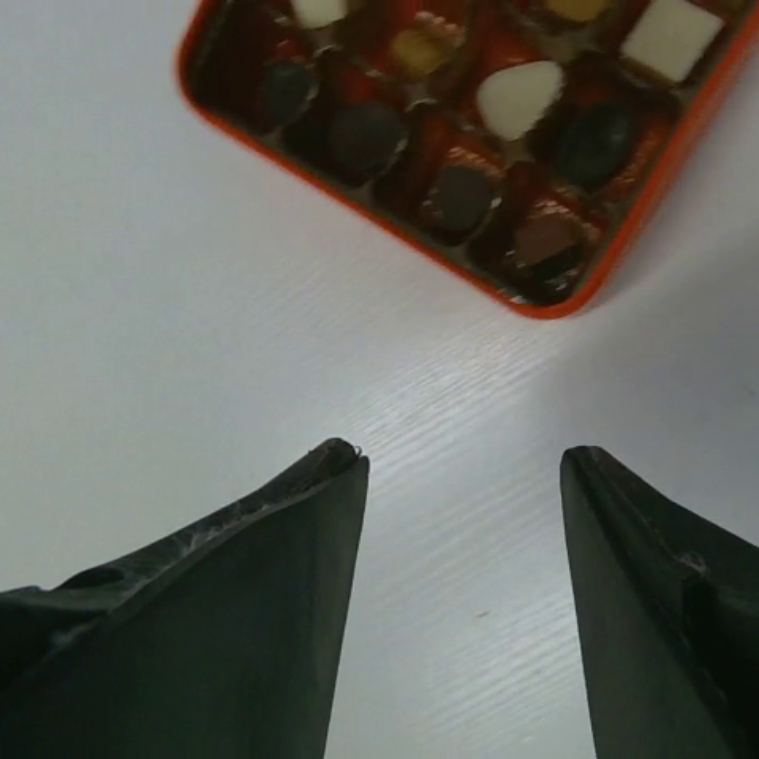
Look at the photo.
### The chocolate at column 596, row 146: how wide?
roughly 3.5 cm

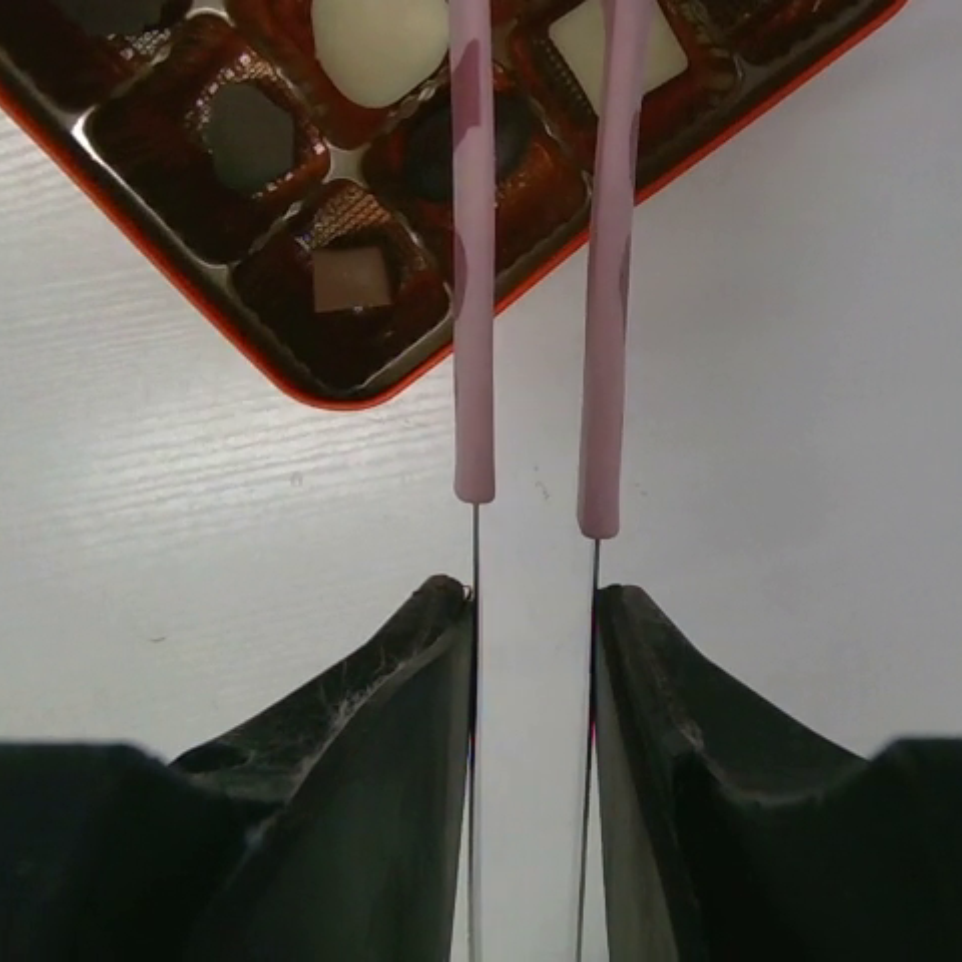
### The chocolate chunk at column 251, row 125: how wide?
roughly 2.3 cm

